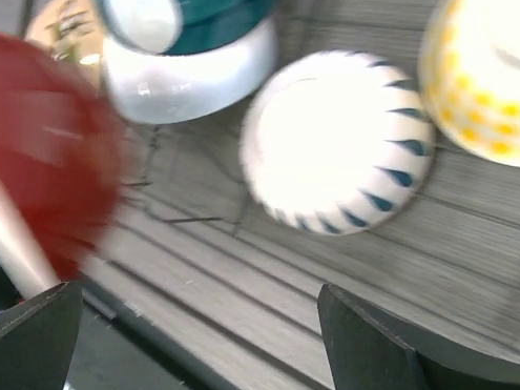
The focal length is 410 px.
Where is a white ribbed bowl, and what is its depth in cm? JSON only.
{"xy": [335, 151], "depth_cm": 21.1}
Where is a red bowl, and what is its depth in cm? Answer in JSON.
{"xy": [22, 134], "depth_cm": 12.8}
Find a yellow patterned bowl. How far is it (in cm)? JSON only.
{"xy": [480, 49], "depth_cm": 18.0}
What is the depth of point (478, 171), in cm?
23.7
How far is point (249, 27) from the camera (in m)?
0.222
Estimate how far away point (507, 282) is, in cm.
23.0
